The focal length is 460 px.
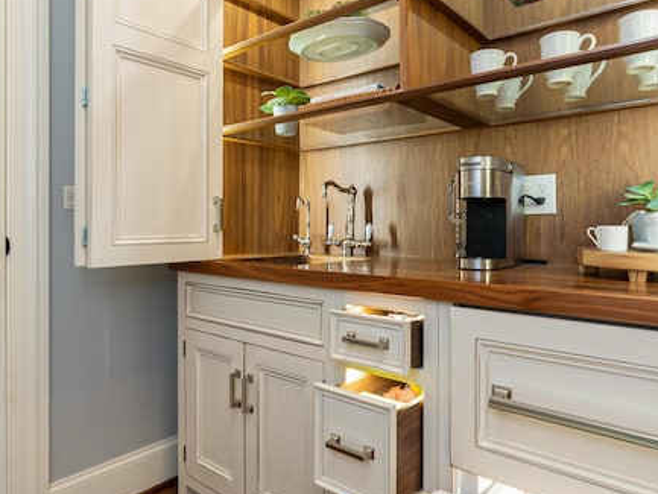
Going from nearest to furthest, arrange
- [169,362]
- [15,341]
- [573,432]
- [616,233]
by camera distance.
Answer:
[573,432] → [616,233] → [15,341] → [169,362]

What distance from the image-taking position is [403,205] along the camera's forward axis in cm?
179

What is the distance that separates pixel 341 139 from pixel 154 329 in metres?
1.10

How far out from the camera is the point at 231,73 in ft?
6.38

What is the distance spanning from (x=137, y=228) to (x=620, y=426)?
1.32 m

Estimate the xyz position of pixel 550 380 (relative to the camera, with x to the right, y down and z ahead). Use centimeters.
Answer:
(41, 25, 83)

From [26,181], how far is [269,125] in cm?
84

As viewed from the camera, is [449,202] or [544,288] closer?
[544,288]

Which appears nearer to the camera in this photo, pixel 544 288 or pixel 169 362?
pixel 544 288

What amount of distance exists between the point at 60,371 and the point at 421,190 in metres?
1.45

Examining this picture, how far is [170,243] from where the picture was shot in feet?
4.93

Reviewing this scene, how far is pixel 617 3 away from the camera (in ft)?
4.32

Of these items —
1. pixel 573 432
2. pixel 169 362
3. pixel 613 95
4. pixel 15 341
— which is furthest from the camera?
pixel 169 362

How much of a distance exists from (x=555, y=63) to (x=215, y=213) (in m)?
1.14

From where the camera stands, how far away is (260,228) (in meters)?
1.99

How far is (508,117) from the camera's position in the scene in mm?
1485

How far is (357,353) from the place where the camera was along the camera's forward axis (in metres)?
1.10

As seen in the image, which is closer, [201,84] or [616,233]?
[616,233]

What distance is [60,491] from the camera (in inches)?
62.8

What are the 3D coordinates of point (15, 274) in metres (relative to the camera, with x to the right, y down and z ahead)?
(-1.01, 0.09, 1.52)

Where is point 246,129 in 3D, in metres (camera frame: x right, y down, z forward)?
(-0.32, -0.46, 1.81)

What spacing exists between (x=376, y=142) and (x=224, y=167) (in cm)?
62

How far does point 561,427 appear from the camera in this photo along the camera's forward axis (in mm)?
821
